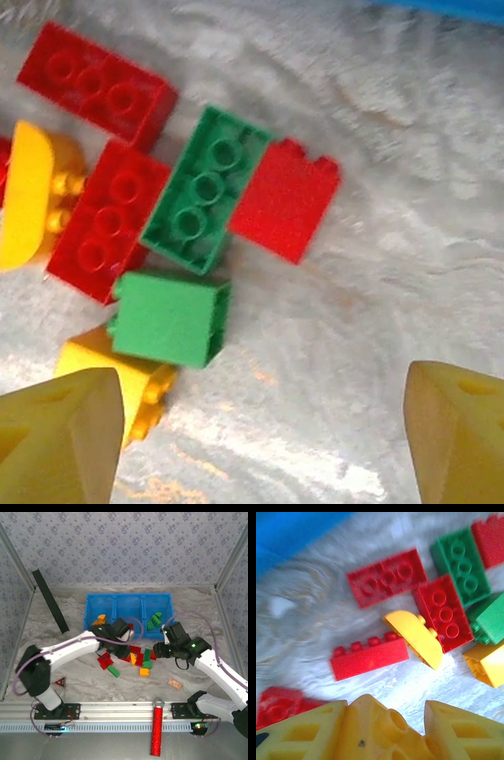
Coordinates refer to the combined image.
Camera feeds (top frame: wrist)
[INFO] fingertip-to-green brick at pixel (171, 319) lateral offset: Left by 3.5 centimetres
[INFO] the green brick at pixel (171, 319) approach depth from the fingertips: 9.7 centimetres
